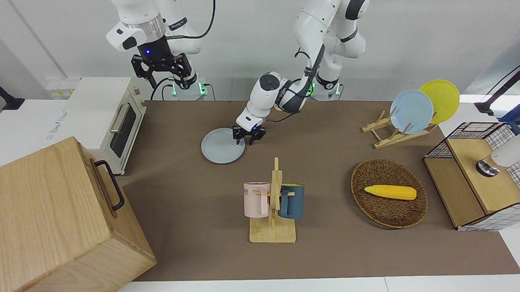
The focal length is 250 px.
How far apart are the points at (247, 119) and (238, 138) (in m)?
0.17
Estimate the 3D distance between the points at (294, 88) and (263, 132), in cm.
23.3
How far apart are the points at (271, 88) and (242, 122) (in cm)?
16.4
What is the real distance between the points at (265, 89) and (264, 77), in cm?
4.3
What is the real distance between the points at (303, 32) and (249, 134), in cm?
43.1
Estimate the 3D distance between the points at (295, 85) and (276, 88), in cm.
11.6
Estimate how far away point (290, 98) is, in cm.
87.9
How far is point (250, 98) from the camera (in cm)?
86.1
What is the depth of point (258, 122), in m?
0.91
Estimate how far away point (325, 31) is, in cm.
83.2
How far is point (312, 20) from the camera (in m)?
0.80
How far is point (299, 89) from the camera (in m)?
0.88
